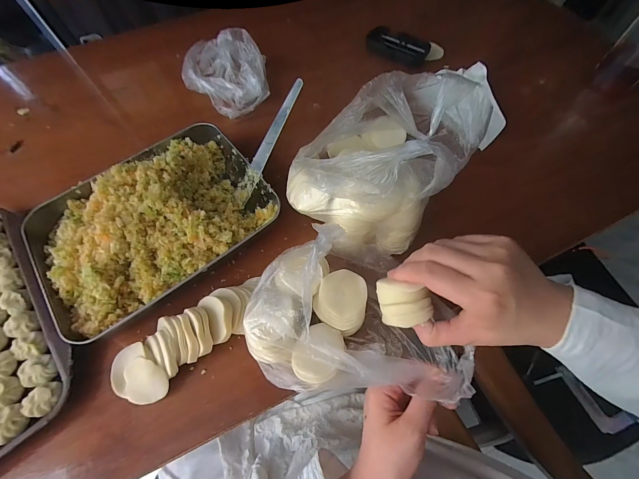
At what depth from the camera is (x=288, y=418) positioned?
1.613 feet

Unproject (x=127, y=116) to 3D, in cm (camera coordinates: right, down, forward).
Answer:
(-54.1, -34.8, 82.1)

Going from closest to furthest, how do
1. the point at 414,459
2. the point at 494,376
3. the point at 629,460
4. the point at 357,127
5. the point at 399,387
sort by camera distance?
the point at 414,459 < the point at 399,387 < the point at 357,127 < the point at 494,376 < the point at 629,460

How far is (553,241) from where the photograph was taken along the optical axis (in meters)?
0.405

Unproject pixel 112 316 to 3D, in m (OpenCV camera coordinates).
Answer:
(-0.209, 0.078, 0.293)

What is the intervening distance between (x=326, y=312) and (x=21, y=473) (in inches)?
12.64

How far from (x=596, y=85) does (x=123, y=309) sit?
750mm

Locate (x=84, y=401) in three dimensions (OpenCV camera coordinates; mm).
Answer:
(-232, 160, 287)

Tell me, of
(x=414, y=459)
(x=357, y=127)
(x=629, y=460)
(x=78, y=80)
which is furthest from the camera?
(x=629, y=460)

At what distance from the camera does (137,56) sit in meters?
0.743

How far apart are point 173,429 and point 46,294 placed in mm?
192

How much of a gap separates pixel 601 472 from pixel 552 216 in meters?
1.213

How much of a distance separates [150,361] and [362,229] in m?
0.240

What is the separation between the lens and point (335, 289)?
0.935 ft

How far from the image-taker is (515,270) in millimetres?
219

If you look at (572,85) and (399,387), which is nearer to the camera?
(399,387)

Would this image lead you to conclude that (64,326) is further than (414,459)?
Yes

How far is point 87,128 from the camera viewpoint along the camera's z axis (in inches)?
29.17

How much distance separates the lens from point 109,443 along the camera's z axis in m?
0.278

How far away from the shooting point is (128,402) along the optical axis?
0.938 feet

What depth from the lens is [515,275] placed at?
21.5cm

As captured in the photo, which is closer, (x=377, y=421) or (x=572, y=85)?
(x=377, y=421)

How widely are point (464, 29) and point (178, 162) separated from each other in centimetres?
58.4
